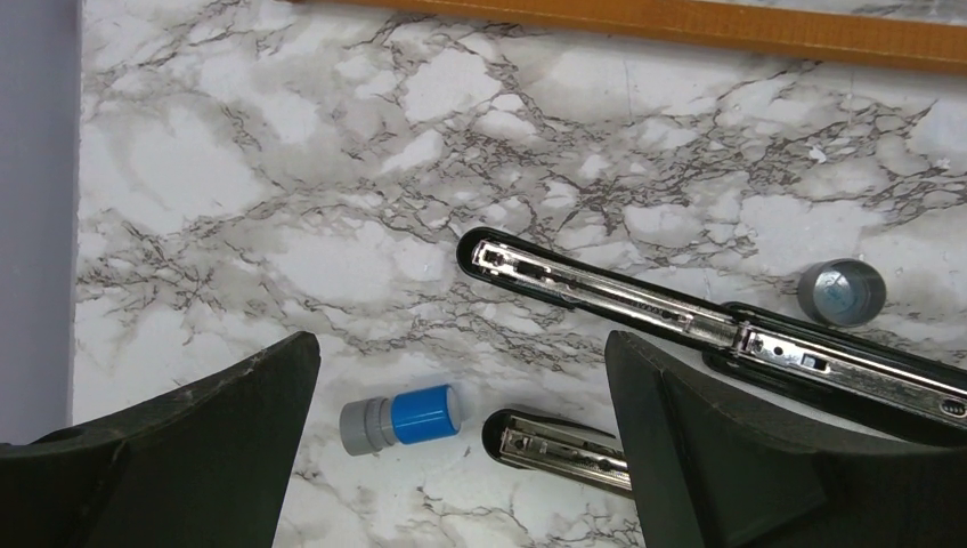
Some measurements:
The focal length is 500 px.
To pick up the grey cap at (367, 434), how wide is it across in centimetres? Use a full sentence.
Width-wise, the grey cap at (367, 434) comes in at 2.7 centimeters.

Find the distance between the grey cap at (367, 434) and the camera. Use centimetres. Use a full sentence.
The grey cap at (367, 434) has a depth from the camera of 26.1 centimeters.

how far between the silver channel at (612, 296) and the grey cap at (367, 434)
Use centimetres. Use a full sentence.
The distance separating the silver channel at (612, 296) and the grey cap at (367, 434) is roughly 14.6 centimeters.

